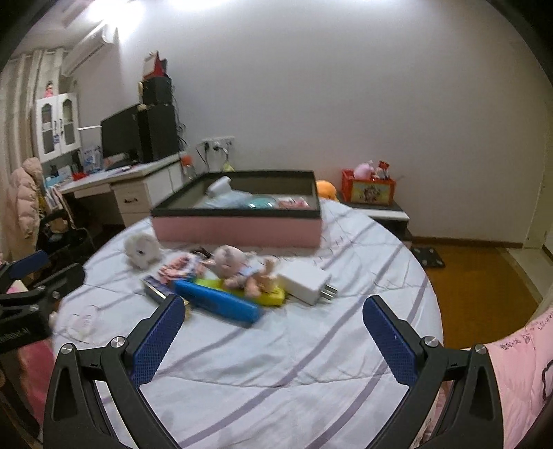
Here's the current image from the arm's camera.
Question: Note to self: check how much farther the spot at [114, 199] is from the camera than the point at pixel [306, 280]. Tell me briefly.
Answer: It's 155.3 cm deeper.

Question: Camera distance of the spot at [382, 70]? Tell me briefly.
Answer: Roughly 93.6 cm from the viewpoint.

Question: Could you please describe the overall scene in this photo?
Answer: A table with a pale, patterned covering stands in a room with a plain light wall and a wooden floor. A cluster of small assorted items, including a long blue object, lies in front of a dark open-topped container with brown sides. Black gripper parts are visible at the bottom of the view, and there is furniture in the background.

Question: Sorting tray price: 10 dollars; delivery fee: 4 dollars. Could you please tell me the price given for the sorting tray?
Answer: The sorting tray is priced at 10 dollars.

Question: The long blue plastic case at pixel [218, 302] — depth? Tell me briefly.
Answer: 20.2 cm or so.

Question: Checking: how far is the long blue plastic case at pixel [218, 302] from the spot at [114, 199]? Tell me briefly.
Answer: About 229.4 cm apart.

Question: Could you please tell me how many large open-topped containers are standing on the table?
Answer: Just one.

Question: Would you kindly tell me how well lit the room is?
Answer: The room is brightly and fairly evenly lit.

